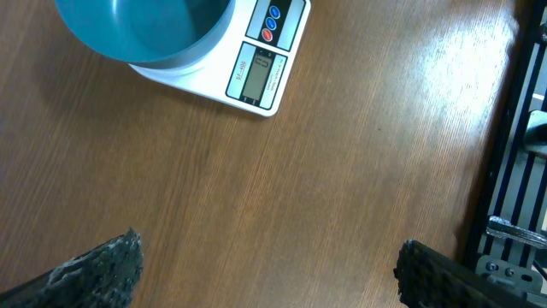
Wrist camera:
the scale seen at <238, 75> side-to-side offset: Left 4 centimeters
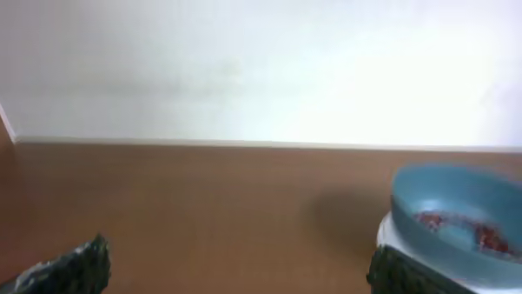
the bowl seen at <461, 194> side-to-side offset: Right 29 centimeters
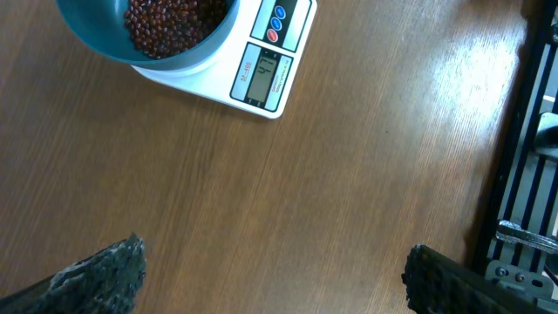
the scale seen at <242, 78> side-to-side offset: Left 4 centimeters
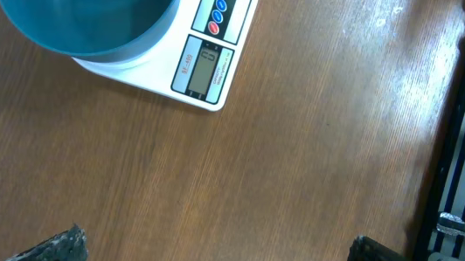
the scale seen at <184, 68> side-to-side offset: Left 4 centimeters
